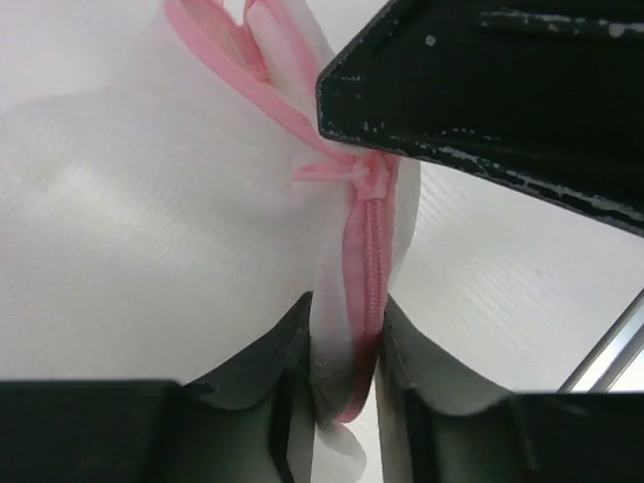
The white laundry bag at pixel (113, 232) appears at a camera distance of 25.6 cm.
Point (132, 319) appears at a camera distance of 25.5 cm.
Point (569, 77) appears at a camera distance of 6.2 cm.
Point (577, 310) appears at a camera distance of 27.5 cm.
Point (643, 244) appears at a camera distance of 28.2 cm.
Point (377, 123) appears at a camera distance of 8.4 cm.
